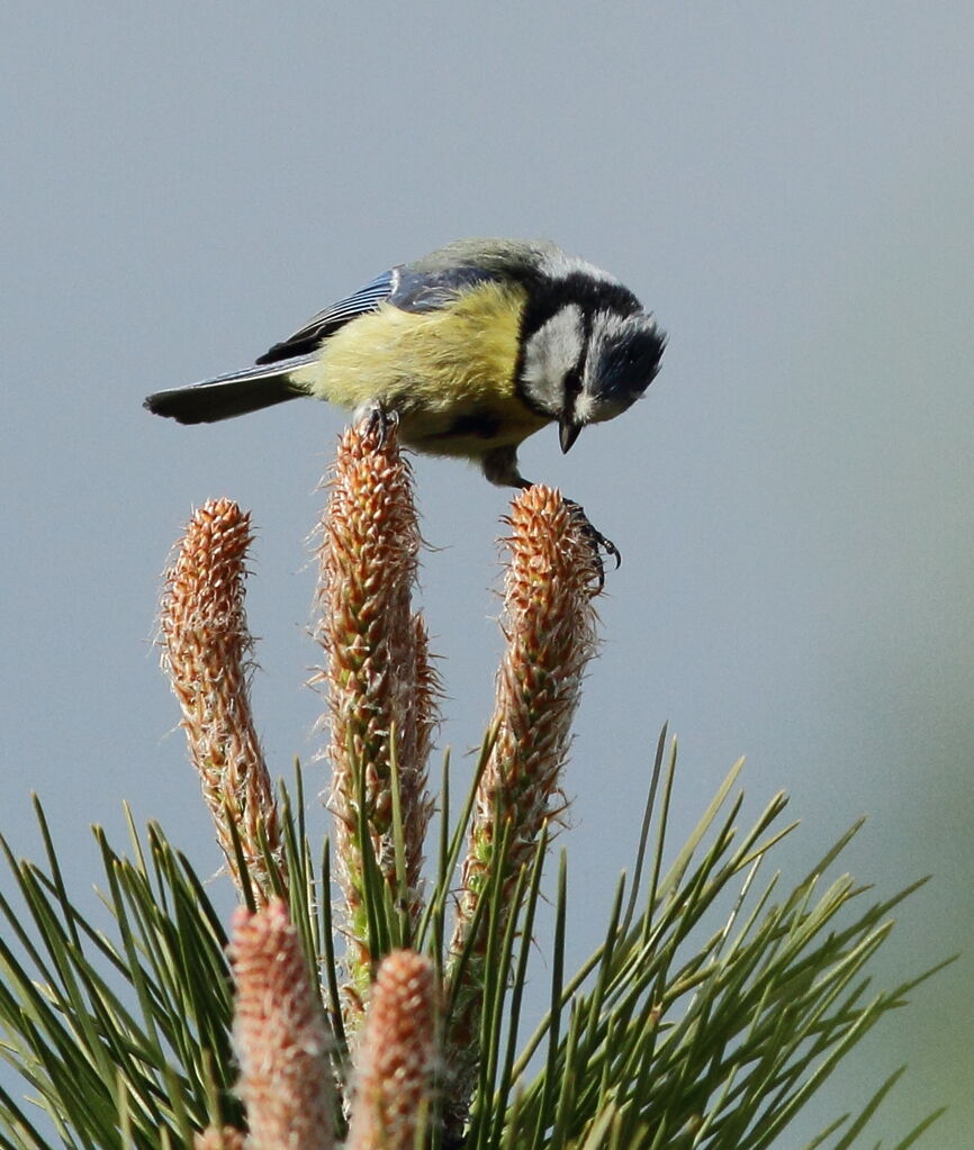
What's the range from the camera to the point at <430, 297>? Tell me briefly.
Along the camera's viewing axis, the point at <430, 297> is 47.8cm out.
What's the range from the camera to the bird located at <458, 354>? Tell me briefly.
Along the camera's viewing axis, the bird located at <458, 354> is 46.8cm out.
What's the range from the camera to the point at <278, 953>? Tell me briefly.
Along the camera's viewing axis, the point at <278, 953> is 23.0cm out.
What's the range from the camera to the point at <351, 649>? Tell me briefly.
Along the camera's viewing axis, the point at <351, 649> is 28.5cm out.
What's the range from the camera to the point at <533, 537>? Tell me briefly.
Along the camera's viewing axis, the point at <533, 537> is 28.8cm out.
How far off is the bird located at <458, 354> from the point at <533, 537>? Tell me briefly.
The real-world distance between the point at <533, 537> and the bird located at <458, 354> is approximately 18.5cm.
